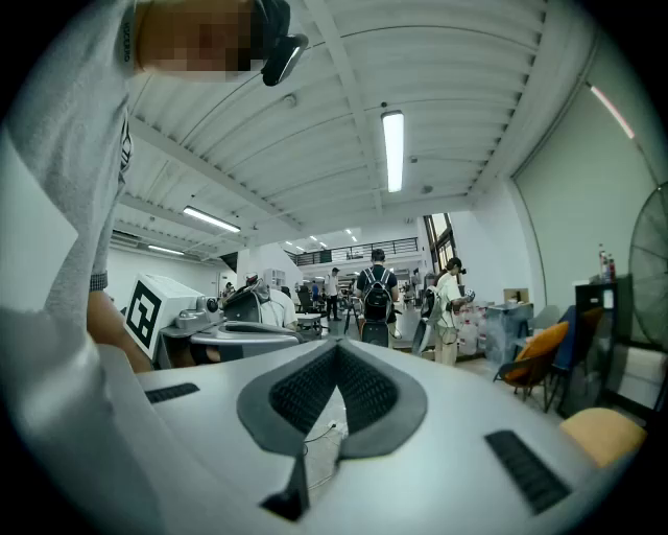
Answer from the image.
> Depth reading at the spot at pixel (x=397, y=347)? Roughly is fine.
Approximately 2.3 m
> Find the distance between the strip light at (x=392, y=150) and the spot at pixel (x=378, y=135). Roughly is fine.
Approximately 0.3 m
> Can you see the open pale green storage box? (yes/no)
No
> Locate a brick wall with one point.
Brick wall not visible
